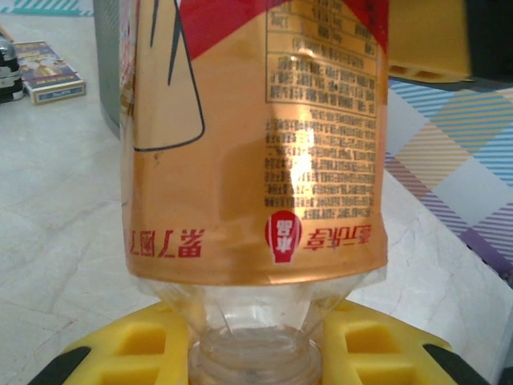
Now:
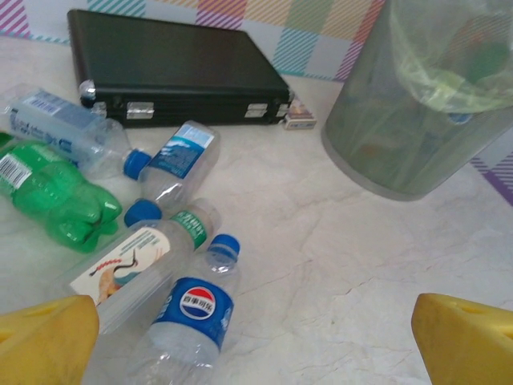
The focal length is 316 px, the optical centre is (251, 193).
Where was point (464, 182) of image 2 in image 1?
hidden
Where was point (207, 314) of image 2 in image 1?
out of view
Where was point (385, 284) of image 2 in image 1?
hidden
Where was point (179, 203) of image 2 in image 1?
out of view
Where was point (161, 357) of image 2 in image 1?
out of view
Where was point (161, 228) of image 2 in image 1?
out of view
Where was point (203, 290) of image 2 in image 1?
out of view
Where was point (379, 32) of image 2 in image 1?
out of view
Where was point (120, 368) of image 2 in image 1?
out of view
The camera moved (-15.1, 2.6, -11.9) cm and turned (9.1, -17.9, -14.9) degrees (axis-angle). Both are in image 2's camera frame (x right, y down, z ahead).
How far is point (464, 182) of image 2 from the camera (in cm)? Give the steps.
Match in image 1: hidden, so can't triangulate
Depth by eye ≈ 59.4 cm
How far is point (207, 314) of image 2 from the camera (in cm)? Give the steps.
Match in image 1: out of view, so can't triangulate
Depth by eye ≈ 23.4 cm
